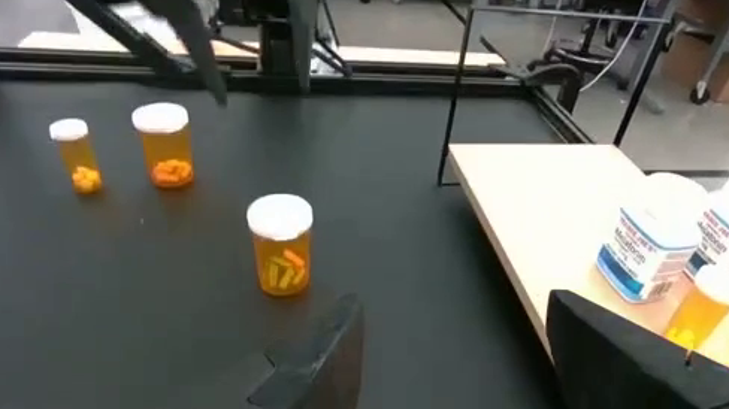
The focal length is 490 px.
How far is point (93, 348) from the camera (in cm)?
31.3
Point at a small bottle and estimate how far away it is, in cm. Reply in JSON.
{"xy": [69, 129], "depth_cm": 40.2}
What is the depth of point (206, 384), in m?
0.304
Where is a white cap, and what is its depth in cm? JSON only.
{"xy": [278, 211], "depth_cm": 34.2}
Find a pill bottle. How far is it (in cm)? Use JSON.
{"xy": [650, 245], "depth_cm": 31.2}
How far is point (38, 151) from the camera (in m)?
0.471
